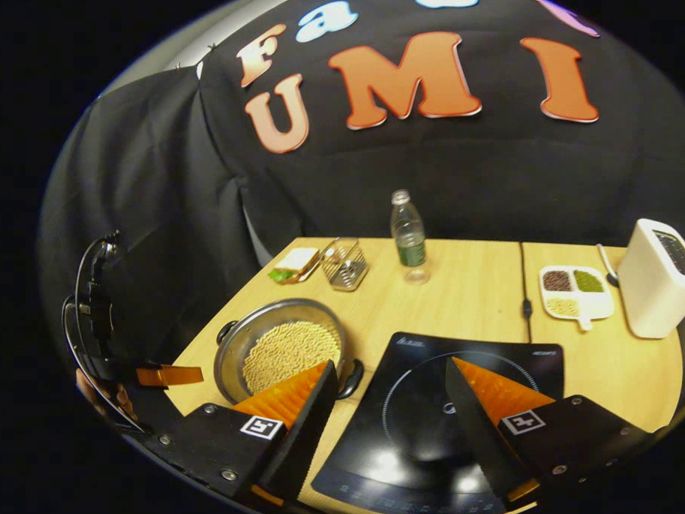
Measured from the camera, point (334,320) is 38.4 cm away.
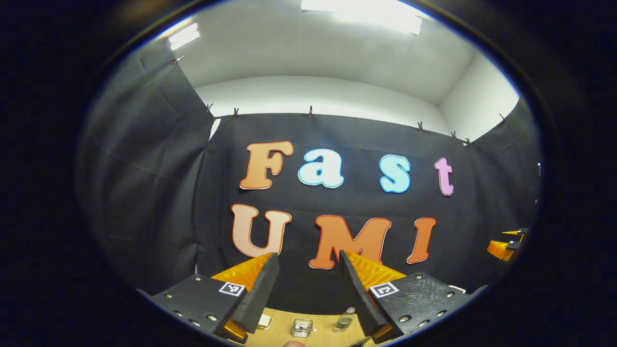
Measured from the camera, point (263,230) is 40.0 cm away.
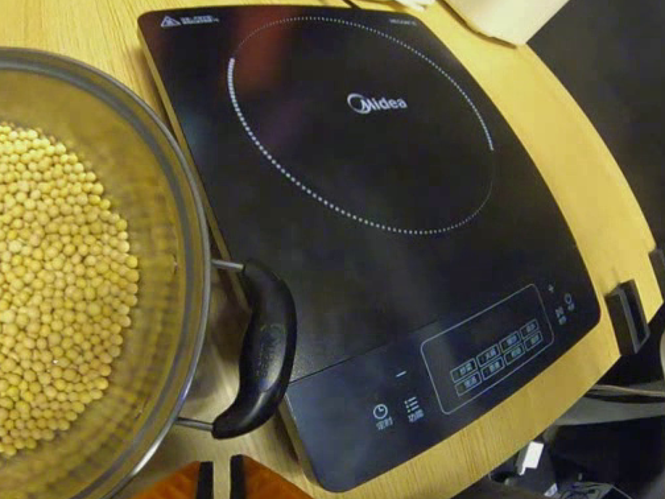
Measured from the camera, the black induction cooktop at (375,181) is 22.2 cm away.
